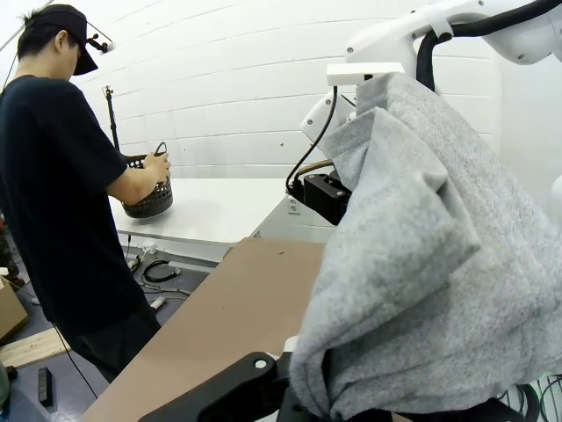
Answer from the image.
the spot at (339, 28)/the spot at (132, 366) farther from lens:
spot at (339, 28)
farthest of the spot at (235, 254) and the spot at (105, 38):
spot at (105, 38)
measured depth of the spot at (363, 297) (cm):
7.6
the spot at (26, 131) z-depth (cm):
47.5
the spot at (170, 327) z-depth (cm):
58.4
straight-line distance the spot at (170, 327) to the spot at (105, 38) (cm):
227.1
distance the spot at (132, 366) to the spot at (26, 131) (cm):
50.2
